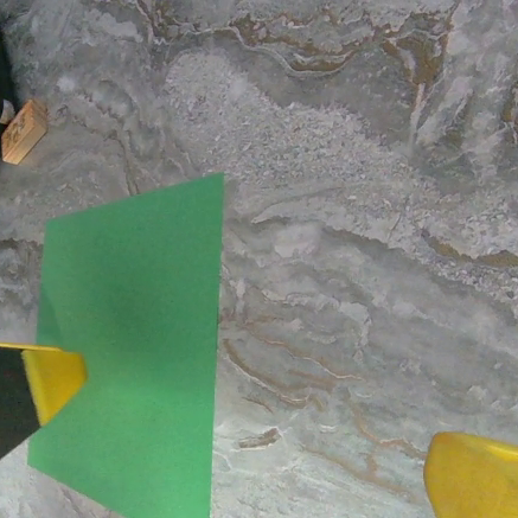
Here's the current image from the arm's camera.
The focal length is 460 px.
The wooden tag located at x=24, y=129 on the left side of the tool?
Yes

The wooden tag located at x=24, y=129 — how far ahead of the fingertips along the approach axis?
349 millimeters

